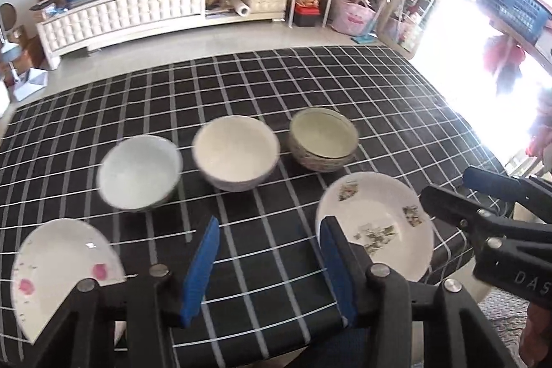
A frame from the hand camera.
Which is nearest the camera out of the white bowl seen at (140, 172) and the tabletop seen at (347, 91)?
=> the white bowl
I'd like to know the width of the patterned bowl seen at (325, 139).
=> 10.2 centimeters, roughly.
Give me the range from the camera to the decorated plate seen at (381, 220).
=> That's 33.0 centimeters.
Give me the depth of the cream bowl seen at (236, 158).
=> The cream bowl seen at (236, 158) sits about 36.5 centimeters away.
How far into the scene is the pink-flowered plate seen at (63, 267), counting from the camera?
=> Estimated at 22.8 centimeters.
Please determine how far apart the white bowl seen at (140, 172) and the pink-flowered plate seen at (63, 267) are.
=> Close to 17.7 centimeters.
